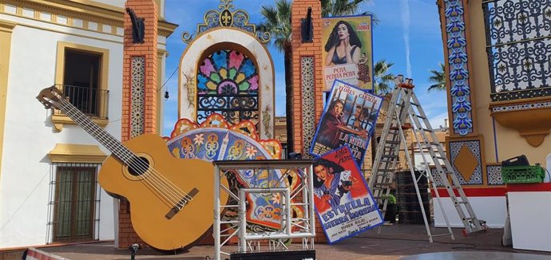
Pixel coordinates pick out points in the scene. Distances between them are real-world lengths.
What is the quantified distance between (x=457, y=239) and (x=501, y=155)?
349cm

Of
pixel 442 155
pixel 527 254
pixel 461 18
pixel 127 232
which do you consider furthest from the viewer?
pixel 461 18

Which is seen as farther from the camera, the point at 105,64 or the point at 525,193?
the point at 105,64

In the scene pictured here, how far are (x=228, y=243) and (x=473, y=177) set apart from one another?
6717 mm

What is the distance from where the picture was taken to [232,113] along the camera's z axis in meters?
10.2

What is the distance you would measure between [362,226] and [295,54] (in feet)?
11.5

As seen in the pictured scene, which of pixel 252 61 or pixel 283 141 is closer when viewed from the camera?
pixel 252 61

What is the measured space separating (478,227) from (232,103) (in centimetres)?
590

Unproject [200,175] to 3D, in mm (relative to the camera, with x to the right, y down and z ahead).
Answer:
(-1237, 761, 7648)

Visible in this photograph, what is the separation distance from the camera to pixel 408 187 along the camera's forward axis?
14.7 metres

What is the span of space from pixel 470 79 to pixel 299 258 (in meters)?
8.34

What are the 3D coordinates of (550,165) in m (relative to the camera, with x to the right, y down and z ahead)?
(4.59, 0.59, 7.70)

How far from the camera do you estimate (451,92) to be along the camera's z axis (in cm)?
1215

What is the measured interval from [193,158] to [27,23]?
22.7ft

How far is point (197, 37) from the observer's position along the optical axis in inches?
389

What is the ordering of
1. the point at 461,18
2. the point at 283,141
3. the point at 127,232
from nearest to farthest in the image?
the point at 127,232 < the point at 461,18 < the point at 283,141

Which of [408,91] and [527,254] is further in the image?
[408,91]

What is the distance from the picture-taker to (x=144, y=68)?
28.8ft

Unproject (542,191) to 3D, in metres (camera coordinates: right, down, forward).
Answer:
(4.27, 0.98, 7.37)

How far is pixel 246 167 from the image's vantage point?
6023 millimetres

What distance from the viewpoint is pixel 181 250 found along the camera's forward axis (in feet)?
24.6

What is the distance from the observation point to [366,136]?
9.45 metres

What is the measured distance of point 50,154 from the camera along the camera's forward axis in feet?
38.0
